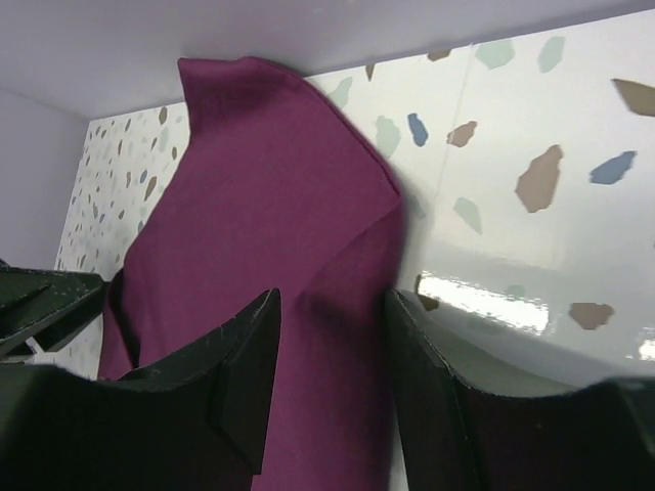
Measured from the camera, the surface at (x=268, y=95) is 22.2 cm away.
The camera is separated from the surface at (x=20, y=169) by 54.2 cm.
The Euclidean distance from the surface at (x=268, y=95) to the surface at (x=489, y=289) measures 16.1 cm.
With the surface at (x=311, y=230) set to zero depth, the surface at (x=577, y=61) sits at -6.6 cm.
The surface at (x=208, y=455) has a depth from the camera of 6.8 cm.
